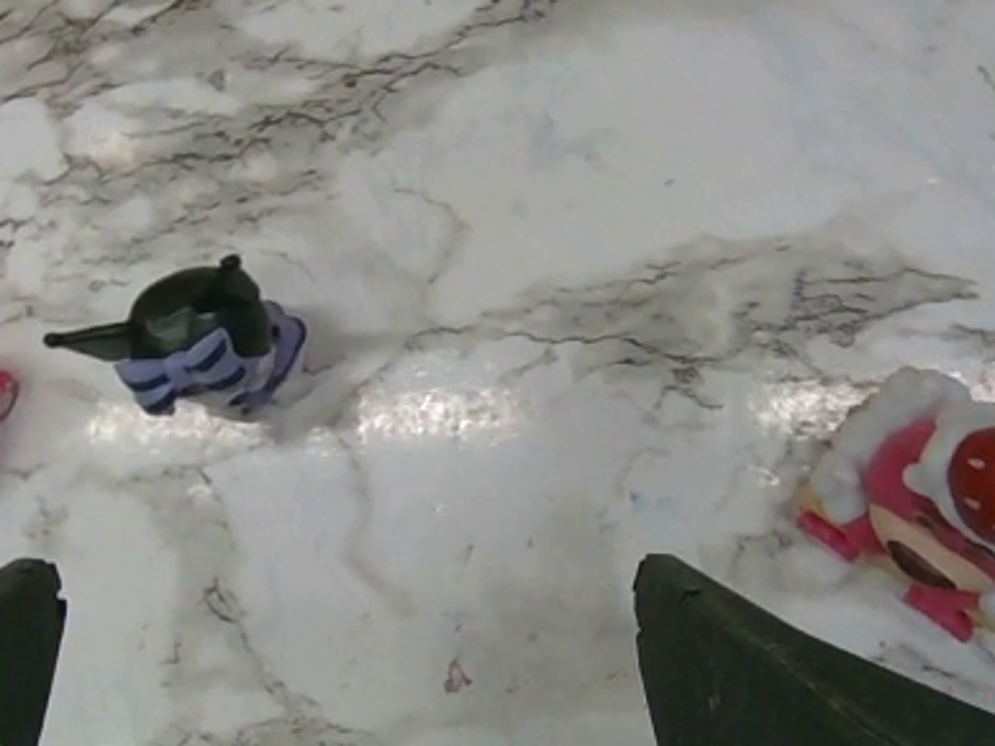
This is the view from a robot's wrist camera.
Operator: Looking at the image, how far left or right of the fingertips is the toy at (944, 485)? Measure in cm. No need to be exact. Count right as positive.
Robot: 10
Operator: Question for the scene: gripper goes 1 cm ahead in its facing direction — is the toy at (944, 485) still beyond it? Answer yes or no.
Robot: Yes.
